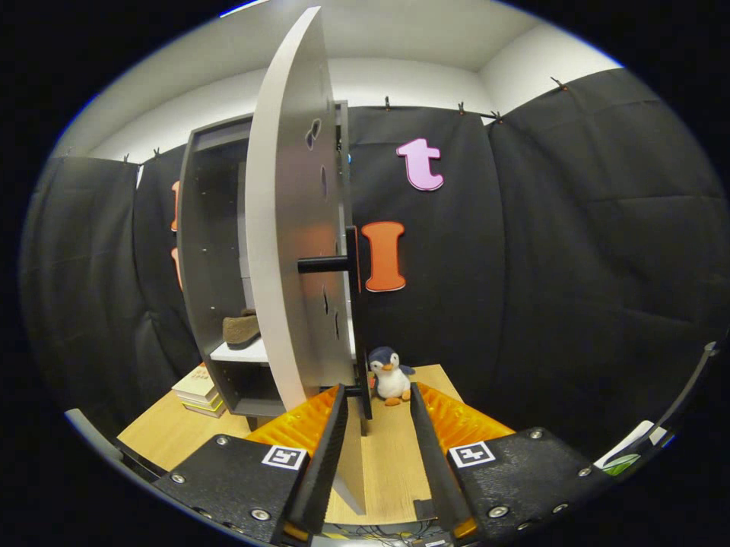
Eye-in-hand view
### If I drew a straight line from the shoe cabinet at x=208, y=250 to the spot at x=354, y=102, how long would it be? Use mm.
approx. 894 mm

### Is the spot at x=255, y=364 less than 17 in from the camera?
nope

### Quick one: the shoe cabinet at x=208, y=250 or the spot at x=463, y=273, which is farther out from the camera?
the spot at x=463, y=273

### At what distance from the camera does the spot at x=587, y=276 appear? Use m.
approx. 0.508 m

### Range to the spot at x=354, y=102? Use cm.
approx. 82.4 cm

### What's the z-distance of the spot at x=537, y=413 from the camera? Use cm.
approx. 62.0 cm

